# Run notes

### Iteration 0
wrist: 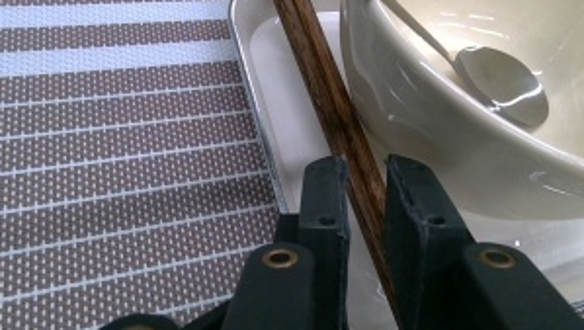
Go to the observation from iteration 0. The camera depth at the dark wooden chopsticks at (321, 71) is 13.7 cm.

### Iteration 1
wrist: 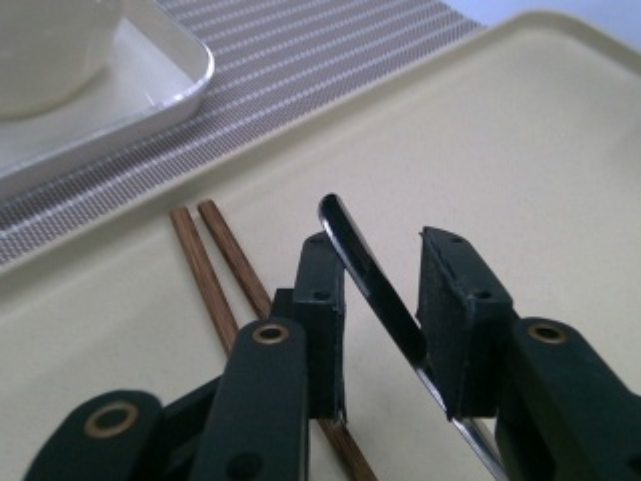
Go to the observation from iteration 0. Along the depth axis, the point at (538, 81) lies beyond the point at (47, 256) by 4.4 cm.
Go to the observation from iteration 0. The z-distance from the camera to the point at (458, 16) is 16.3 cm.
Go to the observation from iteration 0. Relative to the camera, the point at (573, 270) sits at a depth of 14.1 cm.
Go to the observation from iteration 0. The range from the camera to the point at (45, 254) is 12.2 cm.
